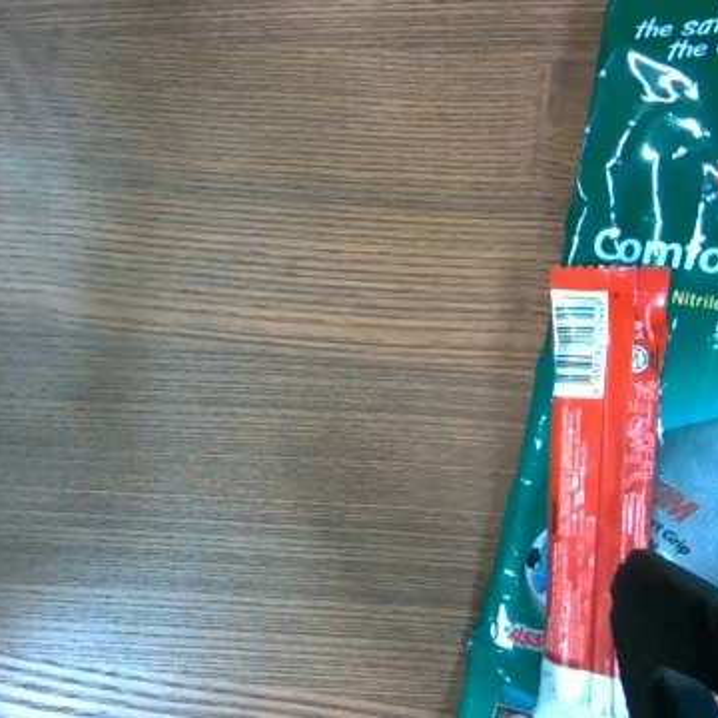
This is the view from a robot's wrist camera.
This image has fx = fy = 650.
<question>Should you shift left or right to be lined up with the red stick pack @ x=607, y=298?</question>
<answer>From what I can see, right.</answer>
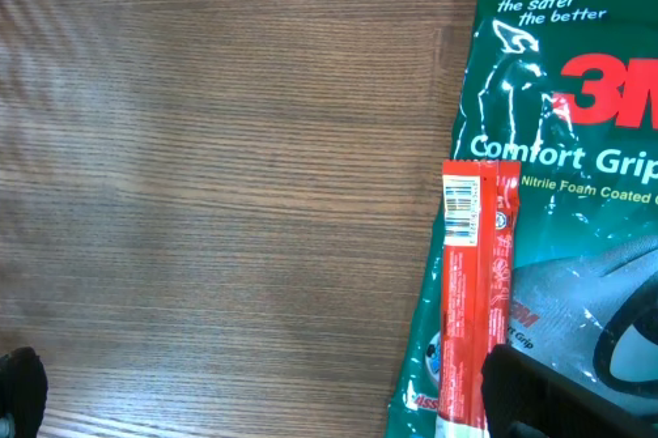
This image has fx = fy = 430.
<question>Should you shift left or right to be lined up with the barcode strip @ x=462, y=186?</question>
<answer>From what I can see, right.</answer>
